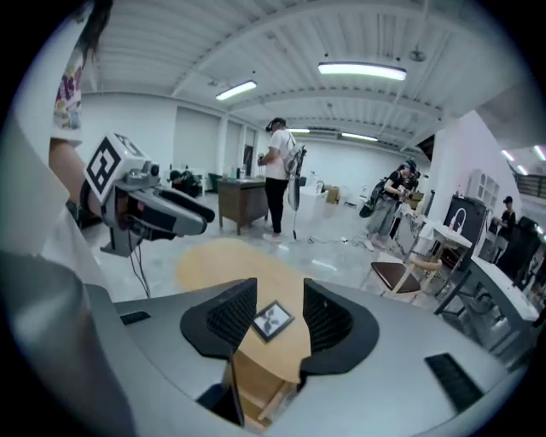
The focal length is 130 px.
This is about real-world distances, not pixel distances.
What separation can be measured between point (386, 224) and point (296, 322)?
223.8 centimetres

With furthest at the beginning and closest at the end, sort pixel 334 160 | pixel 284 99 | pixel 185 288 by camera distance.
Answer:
pixel 334 160 → pixel 284 99 → pixel 185 288

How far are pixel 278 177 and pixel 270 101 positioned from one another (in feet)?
9.327

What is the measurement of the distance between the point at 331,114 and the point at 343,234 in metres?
3.491

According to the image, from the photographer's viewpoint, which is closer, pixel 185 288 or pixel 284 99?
pixel 185 288

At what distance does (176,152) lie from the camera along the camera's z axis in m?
2.874

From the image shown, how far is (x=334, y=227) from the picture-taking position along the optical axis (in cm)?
260.7

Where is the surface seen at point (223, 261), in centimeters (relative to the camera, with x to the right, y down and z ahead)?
(-34.1, 26.0, 71.6)

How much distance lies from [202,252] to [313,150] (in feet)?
18.636

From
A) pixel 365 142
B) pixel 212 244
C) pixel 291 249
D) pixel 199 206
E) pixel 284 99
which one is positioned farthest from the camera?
pixel 365 142

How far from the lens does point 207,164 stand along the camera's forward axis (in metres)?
3.882

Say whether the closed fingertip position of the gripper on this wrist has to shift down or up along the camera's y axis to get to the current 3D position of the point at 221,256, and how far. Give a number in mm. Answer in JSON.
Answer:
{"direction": "down", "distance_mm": 188}

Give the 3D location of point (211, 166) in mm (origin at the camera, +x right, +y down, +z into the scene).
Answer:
(-2407, -1843, 4020)

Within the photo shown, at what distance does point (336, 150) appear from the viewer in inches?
182.37

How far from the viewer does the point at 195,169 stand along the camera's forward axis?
3.283 m

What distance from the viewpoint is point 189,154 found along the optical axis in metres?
3.247

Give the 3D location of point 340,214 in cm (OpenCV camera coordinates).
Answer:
(180.8, -11.1, 359.5)

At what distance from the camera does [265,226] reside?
2257mm

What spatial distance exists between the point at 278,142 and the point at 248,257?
1219 mm

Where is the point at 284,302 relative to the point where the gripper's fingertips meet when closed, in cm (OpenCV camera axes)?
(2.9, 33.0, 41.7)

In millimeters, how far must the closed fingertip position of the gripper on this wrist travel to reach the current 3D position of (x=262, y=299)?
529

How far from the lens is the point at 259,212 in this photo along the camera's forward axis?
7.198 feet

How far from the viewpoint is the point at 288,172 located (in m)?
1.459

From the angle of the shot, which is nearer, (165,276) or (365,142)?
(165,276)

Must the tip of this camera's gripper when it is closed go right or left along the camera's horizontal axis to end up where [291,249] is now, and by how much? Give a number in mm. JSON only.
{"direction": "right", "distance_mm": 166}

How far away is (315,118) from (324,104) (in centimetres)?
100.8
